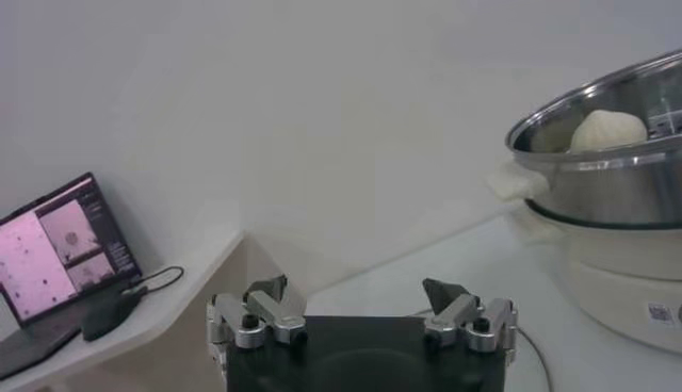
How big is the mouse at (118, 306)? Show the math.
True size ≈ 11.9 cm
Endpoints: (82, 331), (146, 288)
Apparent size = √((146 - 82)² + (331 - 288)²) = 77 px
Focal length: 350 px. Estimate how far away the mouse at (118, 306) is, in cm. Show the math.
Distance = focal length · true size / apparent size = 350 · 11.9 / 77 = 54.1 cm
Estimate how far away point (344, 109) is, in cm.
69.5
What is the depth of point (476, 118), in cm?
68.2
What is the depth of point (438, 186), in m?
0.720
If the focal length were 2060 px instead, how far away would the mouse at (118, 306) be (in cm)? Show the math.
Distance = focal length · true size / apparent size = 2060 · 11.9 / 77 = 318.4 cm
